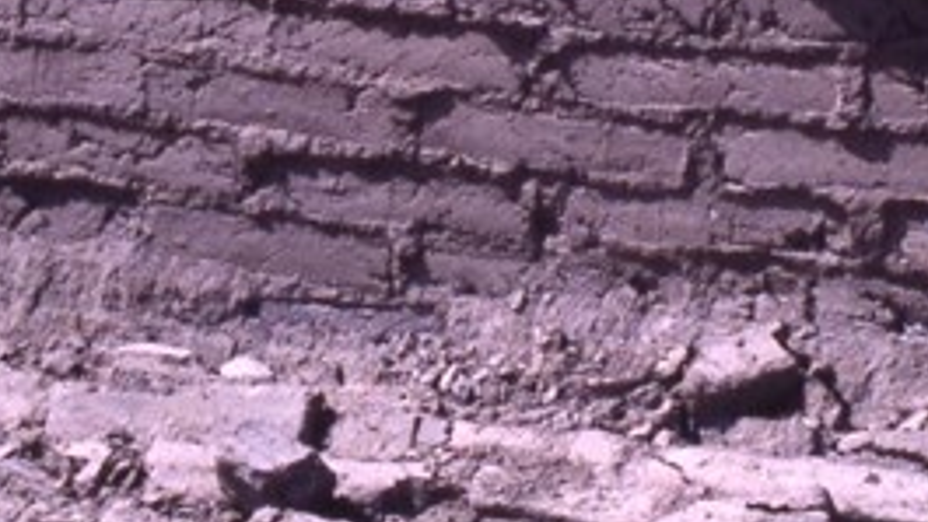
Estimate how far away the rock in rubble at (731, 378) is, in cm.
516.0
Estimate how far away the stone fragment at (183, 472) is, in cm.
503.1
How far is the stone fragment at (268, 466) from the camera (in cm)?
493.4
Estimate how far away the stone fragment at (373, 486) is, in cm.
497.3
